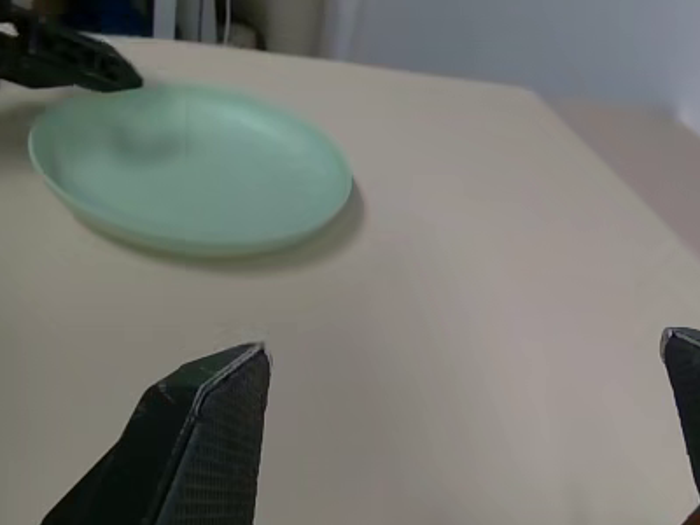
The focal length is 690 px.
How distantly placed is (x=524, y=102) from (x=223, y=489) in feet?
2.330

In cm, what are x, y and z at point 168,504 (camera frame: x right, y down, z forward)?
(-1.7, 2.2, 6.3)

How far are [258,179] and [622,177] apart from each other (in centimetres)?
35.3

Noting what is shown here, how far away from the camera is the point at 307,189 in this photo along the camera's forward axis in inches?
18.79

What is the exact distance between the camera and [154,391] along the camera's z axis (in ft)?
0.256

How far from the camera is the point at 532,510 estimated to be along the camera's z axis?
0.987 feet

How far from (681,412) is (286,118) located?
47.3 centimetres

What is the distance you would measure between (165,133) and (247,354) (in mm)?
425

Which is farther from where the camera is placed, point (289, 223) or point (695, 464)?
point (289, 223)

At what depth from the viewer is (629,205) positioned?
0.590 m

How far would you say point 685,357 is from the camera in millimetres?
95

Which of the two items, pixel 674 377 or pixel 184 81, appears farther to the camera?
pixel 184 81

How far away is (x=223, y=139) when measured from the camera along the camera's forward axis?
0.505 metres

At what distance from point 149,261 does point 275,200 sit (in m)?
0.103

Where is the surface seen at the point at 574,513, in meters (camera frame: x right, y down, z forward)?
(0.104, 0.116, 0.305)

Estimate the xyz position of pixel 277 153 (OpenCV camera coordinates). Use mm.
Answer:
(-51, -77, 508)

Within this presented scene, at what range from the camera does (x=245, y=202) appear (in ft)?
1.464

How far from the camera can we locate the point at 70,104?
45.7 centimetres

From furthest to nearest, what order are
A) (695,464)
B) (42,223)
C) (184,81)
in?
(184,81), (42,223), (695,464)

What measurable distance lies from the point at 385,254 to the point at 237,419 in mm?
357

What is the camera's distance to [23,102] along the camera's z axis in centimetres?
48.3

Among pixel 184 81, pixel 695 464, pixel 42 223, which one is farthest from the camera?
pixel 184 81
